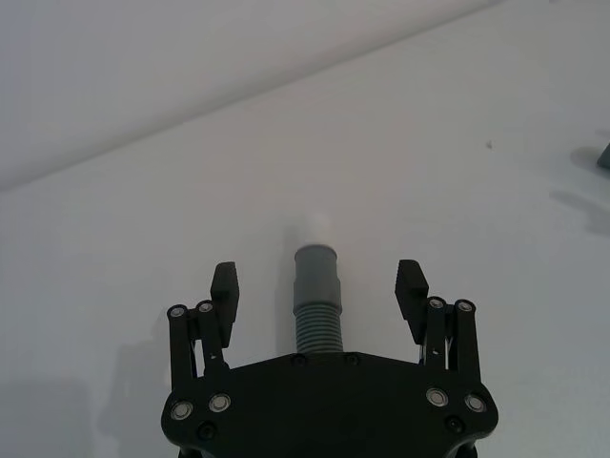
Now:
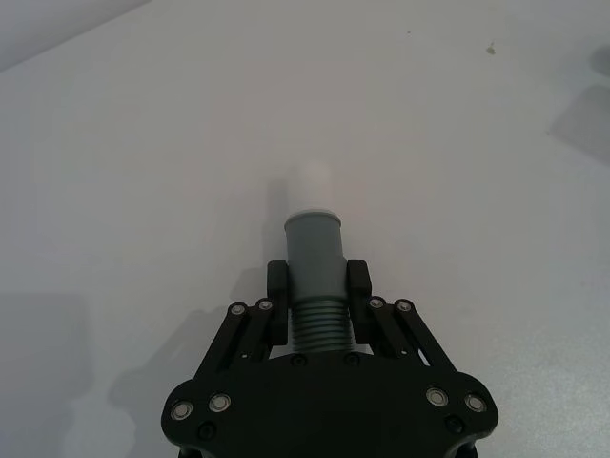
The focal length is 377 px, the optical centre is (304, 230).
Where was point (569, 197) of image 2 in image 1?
[549, 257]
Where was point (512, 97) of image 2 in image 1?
[505, 180]
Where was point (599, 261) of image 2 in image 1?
[574, 308]
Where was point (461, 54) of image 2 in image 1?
[466, 148]
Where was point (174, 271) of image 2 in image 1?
hidden
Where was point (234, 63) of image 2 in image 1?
[291, 146]
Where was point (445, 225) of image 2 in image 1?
[444, 270]
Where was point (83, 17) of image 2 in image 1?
[189, 112]
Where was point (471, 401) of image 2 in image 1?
on the gripper
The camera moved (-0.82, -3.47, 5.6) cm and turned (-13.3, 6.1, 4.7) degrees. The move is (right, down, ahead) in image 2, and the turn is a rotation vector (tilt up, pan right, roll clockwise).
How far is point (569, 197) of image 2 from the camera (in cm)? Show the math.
Same point in image 1: (549, 257)
Lens distortion: small
With the camera's turn undone = (549, 257) rotated by (13.3, -6.1, -4.7) degrees = (496, 152)
Parallax in x = 496 − 569 = -73 px
Pixels from centre = 496 − 304 = 192 px
Depth = (focal length × move right − pixels from centre × move ahead) ÷ parallax = (377 × (-0.82) − 192 × 5.6) ÷ (-73) = (-309.14 − 1075.2) ÷ (-73) = -1384.34 ÷ (-73) = 19.0 cm
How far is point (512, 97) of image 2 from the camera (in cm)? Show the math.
Same point in image 1: (505, 180)
Lens distortion: small
With the camera's turn undone = (505, 180) rotated by (13.3, -6.1, -4.7) degrees = (458, 76)
Parallax in x = 458 − 512 = -54 px
Pixels from centre = 458 − 304 = 154 px
Depth = (focal length × move right − pixels from centre × move ahead) ÷ parallax = (377 × (-0.82) − 154 × 5.6) ÷ (-54) = (-309.14 − 862.4) ÷ (-54) = -1171.54 ÷ (-54) = 21.7 cm
